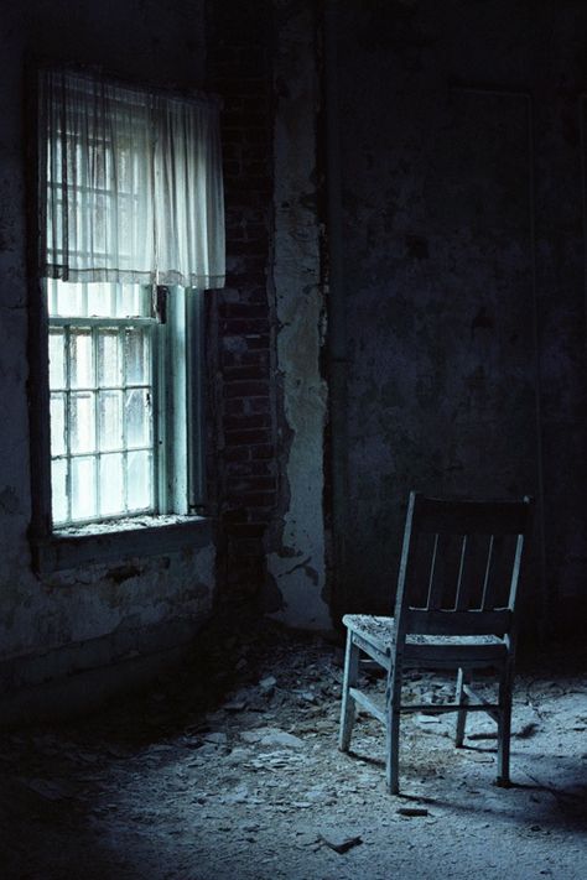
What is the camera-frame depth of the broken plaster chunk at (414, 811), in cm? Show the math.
Opposite edges: (397, 811), (428, 813)
Real span across the view ≈ 10.5 cm
Span in the image = √((428 − 397)² + (813 − 811)²) = 31 px
Focal length ≈ 1120 px
Distance = focal length × real span ÷ span in the image = 1120 × 10.5 ÷ 31 = 379.4 cm
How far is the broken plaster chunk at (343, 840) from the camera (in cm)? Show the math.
Opposite edges: (319, 835), (361, 843)
Real span across the view ≈ 13.8 cm
Span in the image = √((361 − 319)² + (843 − 835)²) = 43 px
Distance = focal length × real span ÷ span in the image = 1120 × 13.8 ÷ 43 = 359.4 cm
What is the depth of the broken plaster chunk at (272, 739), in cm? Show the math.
Opposite edges: (240, 735), (302, 740)
Real span across the view ≈ 25.0 cm
Span in the image = √((302 − 240)² + (740 − 735)²) = 62 px
Distance = focal length × real span ÷ span in the image = 1120 × 25.0 ÷ 62 = 451.6 cm
